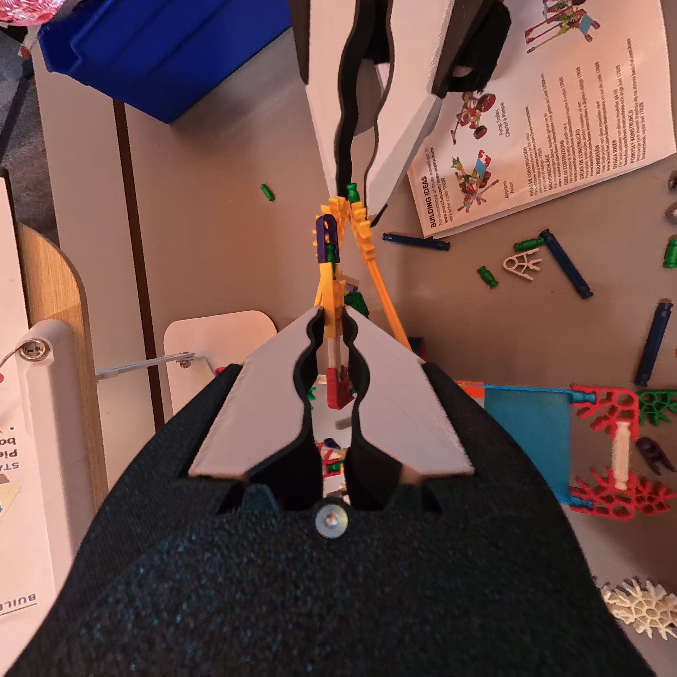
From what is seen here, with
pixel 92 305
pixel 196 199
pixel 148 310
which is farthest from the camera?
pixel 92 305

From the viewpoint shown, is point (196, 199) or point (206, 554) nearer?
point (206, 554)

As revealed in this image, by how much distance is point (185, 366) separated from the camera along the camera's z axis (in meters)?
0.314

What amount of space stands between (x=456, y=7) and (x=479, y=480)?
16.0 centimetres

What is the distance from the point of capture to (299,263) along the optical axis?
28.0 centimetres

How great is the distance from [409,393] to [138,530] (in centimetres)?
6.9

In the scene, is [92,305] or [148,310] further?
[92,305]

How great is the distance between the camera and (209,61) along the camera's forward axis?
268 mm

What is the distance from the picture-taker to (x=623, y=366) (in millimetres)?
195

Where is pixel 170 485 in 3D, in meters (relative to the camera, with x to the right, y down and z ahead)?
(-0.036, 0.031, 0.060)

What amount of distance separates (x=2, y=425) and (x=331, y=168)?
0.742ft

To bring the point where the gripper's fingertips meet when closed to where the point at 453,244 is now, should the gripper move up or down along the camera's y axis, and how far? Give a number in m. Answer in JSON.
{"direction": "up", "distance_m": 0.060}

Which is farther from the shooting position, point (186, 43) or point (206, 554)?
point (186, 43)

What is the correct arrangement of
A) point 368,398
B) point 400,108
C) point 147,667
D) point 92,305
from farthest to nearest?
point 92,305, point 400,108, point 368,398, point 147,667

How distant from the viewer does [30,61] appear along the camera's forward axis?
5.468 feet

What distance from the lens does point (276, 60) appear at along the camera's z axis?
0.269 meters

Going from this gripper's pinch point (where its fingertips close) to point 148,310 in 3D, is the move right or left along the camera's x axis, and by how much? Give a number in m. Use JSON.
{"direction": "left", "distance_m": 0.245}

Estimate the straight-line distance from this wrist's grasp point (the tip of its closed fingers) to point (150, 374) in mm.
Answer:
341

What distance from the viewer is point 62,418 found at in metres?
0.149

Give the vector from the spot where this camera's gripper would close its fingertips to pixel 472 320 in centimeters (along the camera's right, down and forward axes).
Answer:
(10.7, 0.1, 7.6)

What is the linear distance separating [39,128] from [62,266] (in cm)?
257.1

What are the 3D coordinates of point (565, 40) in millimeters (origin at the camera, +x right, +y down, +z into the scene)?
(141, -186, 177)

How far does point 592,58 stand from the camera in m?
0.173

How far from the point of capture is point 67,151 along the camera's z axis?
0.395 m

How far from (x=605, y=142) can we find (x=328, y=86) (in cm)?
17.6

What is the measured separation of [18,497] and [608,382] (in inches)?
14.64

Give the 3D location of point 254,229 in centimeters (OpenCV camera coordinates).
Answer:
(-8.7, -11.3, 29.6)
